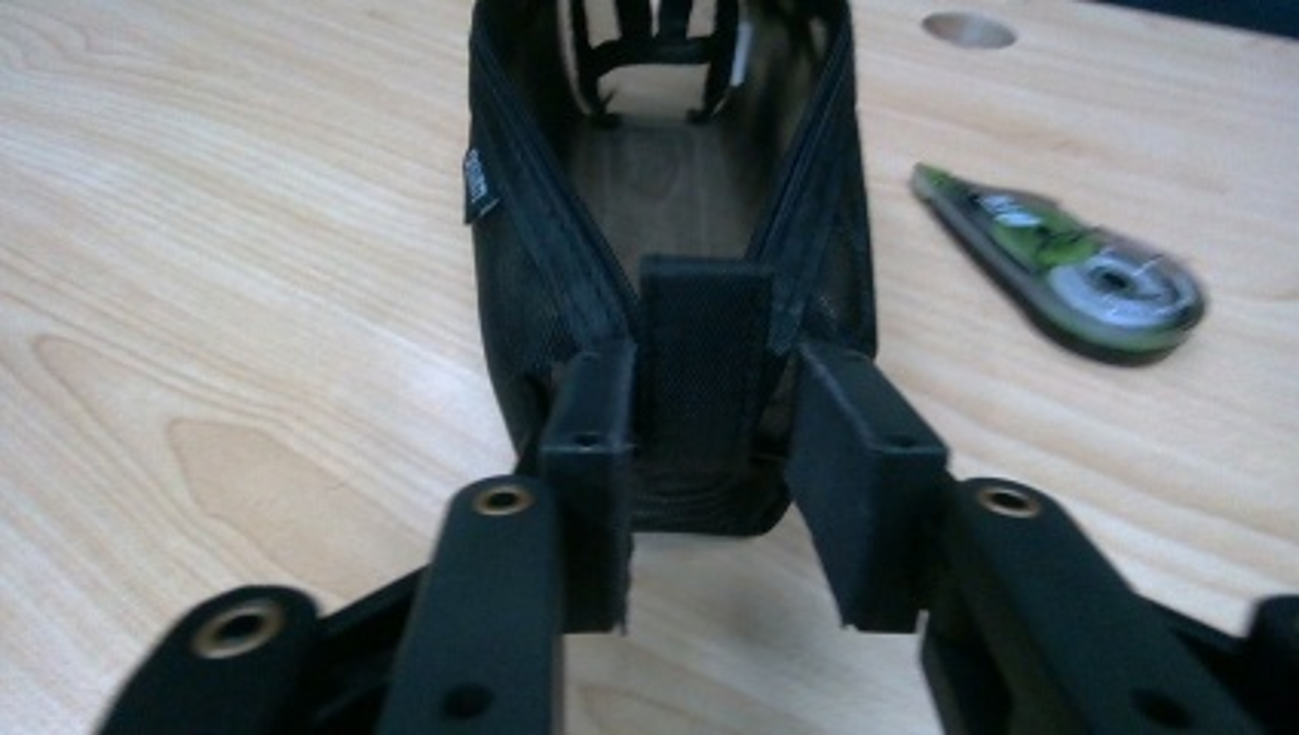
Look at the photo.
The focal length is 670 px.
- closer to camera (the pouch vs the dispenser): dispenser
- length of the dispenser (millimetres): 87
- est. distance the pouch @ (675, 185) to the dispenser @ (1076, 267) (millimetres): 133
